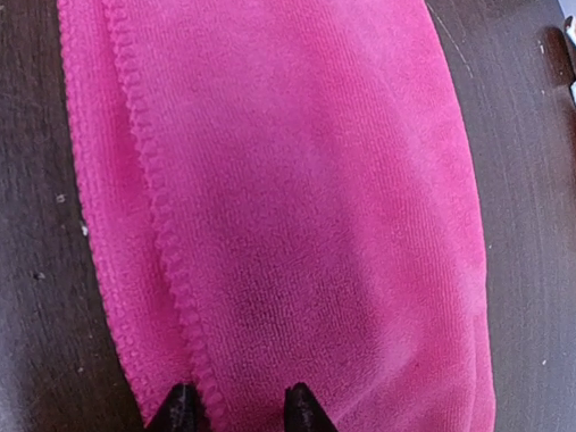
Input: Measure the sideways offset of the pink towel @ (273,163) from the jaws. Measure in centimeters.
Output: 0.9 right
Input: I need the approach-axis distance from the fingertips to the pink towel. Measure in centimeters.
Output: 4.1
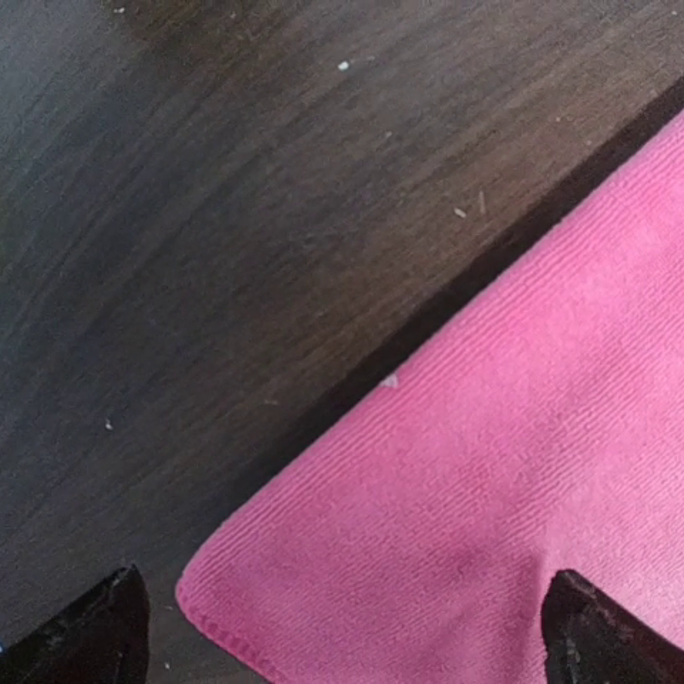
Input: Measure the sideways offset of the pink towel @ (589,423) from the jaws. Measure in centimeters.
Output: 5.5 right
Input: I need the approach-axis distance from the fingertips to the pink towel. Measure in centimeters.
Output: 2.0
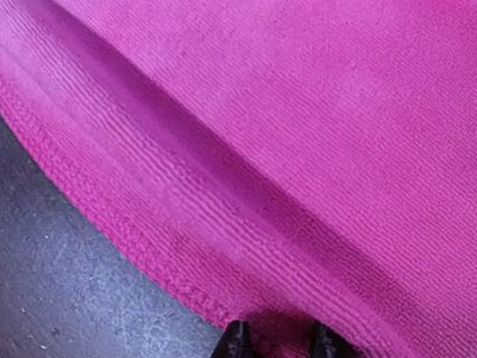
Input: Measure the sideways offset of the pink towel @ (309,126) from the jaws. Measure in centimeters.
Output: 0.8 right
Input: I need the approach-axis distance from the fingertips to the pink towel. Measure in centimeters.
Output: 3.5
